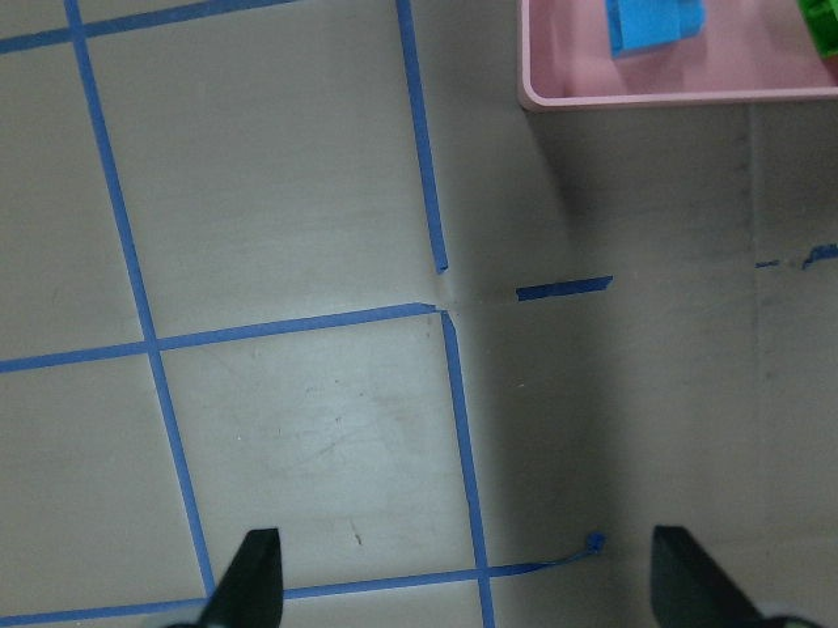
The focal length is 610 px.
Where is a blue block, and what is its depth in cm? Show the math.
Position in the image: (642, 25)
Edges: (609, 28), (701, 28)
Apparent size = 701 - 609 = 92 px
Physical size: about 6.0 cm
Depth = focal length * physical size / apparent size = 610 * 6.0 / 92 = 39.8 cm
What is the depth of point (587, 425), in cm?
49.6
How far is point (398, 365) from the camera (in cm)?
49.1
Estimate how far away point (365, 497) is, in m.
0.516
